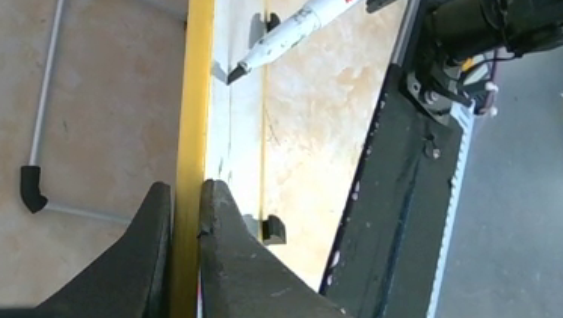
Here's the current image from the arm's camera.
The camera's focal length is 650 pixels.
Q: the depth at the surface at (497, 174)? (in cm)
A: Approx. 72.2 cm
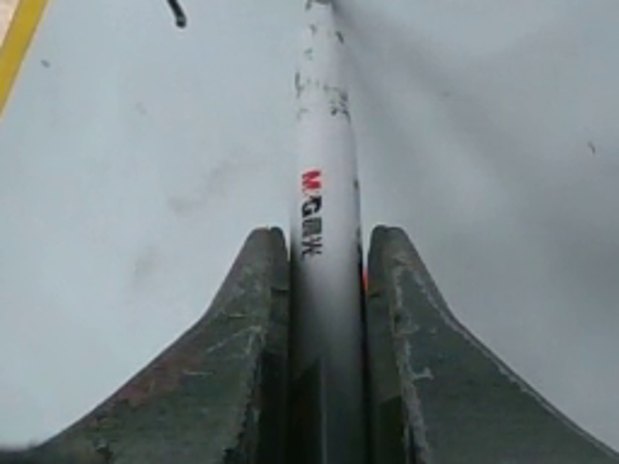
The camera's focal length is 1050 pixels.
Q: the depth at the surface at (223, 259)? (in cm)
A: Approx. 22.8 cm
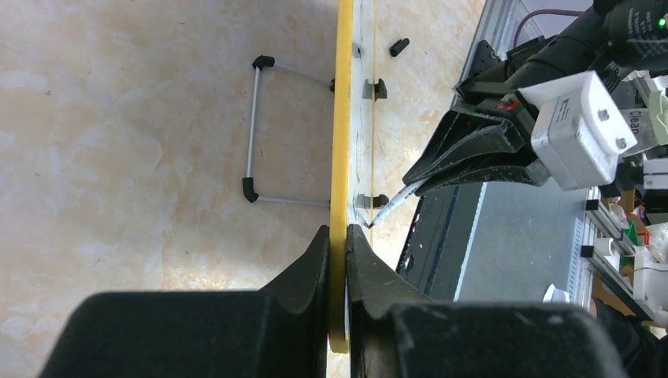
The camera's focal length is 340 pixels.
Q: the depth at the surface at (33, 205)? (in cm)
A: Approx. 24.9 cm
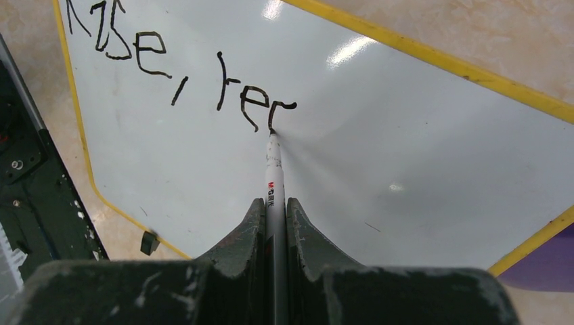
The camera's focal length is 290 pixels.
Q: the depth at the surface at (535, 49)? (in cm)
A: Approx. 31.5 cm
